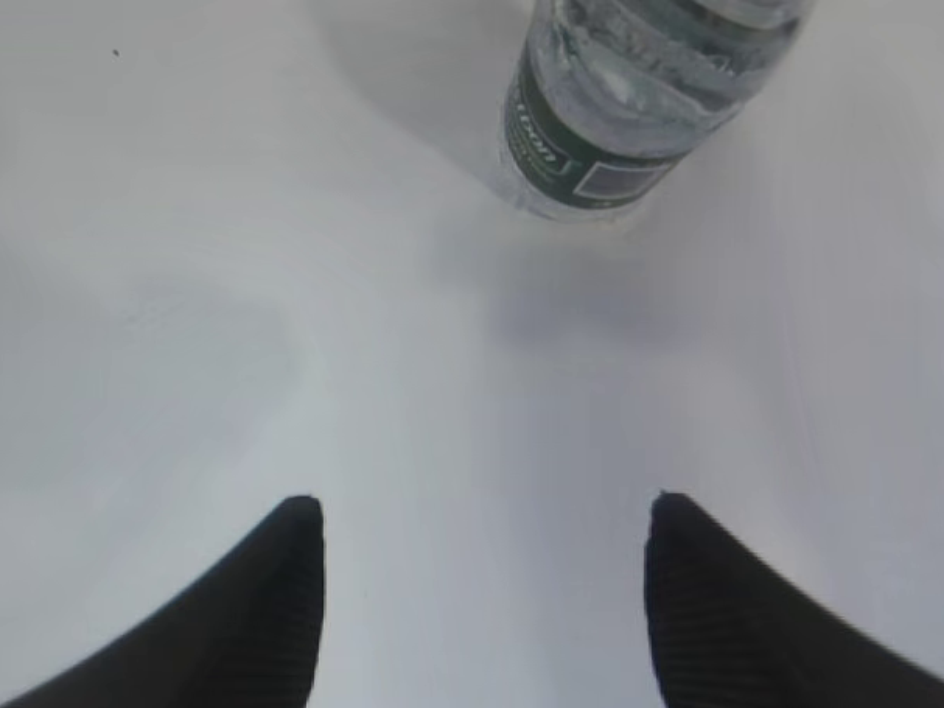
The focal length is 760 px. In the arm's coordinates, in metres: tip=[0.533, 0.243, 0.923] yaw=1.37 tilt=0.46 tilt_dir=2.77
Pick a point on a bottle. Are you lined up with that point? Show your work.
Bottle: at (624, 84)
Going straight down, the gripper lands at: (443, 474)
Gap right in the image: about 0.033 m
Gap up in the image: about 0.094 m
Image right, in the arm's axes = (cos(yaw), sin(yaw)) = (cos(1.37), sin(1.37)) = (0.199, 0.980)
Image up, in the arm's axes = (-sin(yaw), cos(yaw)) = (-0.980, 0.199)
Move = gap right * image right + gap up * image up = 0.033 * (0.199, 0.980) + 0.094 * (-0.980, 0.199) = (-0.086, 0.051) m
Target = tip + move = (0.533, 0.243) + (-0.086, 0.051) = (0.447, 0.294) m
Distance to move = sqrt((-0.086)^2 + 0.051^2) = 0.100 m
Lined up (within 0.02 m)? 0.100 >= 0.02, so no
